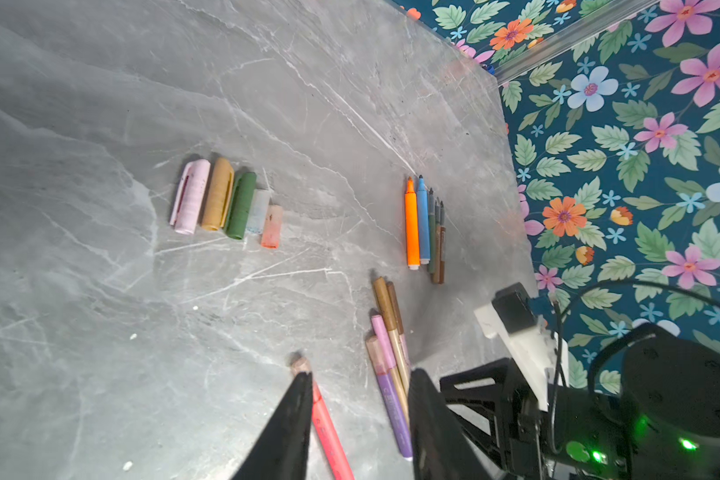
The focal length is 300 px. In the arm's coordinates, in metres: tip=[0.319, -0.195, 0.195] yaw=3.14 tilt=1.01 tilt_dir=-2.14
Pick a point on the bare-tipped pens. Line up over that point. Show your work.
Bare-tipped pens: at (425, 225)
Going straight down, the gripper lands at: (203, 354)
Offset right in the image ≈ 0.259 m
Offset up in the image ≈ 0.143 m
Image right, in the arm's axes = (cos(yaw), sin(yaw)) = (cos(3.14), sin(3.14)) = (-1.000, 0.002)
Image up, in the arm's axes = (-sin(yaw), cos(yaw)) = (-0.002, -1.000)
Move = offset right × image right + offset up × image up = 0.259 × (-1.000, 0.002) + 0.143 × (-0.002, -1.000) = (-0.259, -0.142) m
New position = tip + move = (0.319, -0.195) + (-0.259, -0.142) = (0.060, -0.337) m
Distance to move = √((-0.259)² + (-0.142)²) = 0.295 m
Lined up to begin with (within 0.02 m)? 0.295 ≥ 0.02, so no
